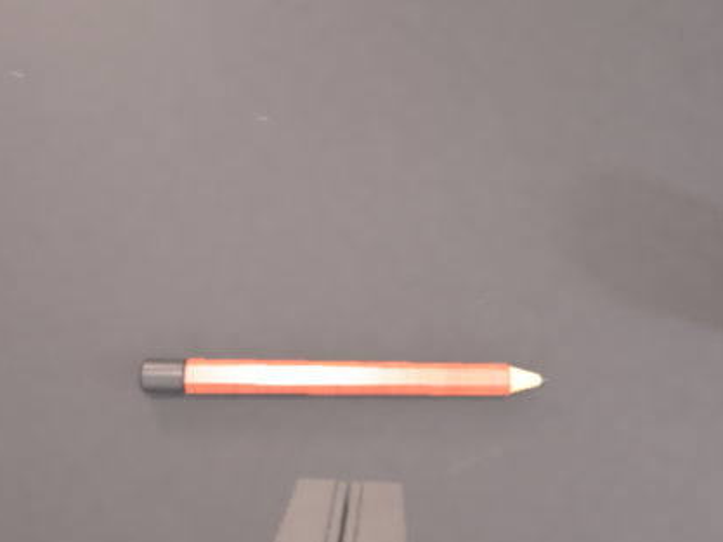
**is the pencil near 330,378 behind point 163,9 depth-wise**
no

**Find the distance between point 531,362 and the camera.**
roughly 22 cm

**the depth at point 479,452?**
roughly 20 cm

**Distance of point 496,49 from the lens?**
roughly 25 cm

